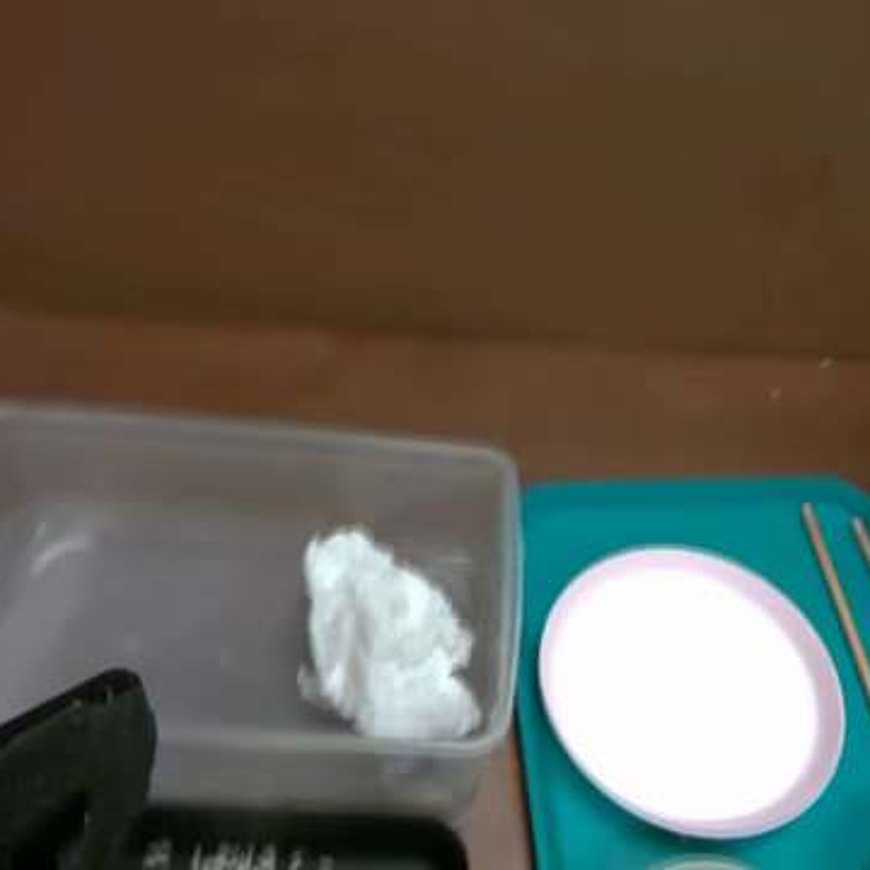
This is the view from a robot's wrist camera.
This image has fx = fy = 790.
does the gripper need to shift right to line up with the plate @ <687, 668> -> yes
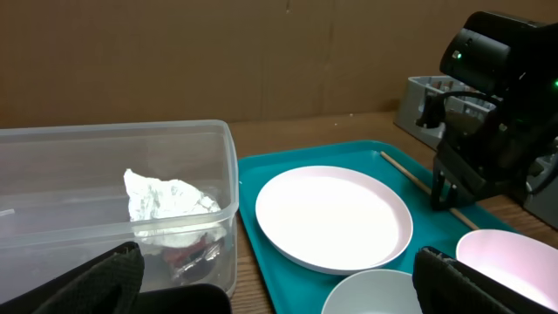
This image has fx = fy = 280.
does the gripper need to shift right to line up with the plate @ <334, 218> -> yes
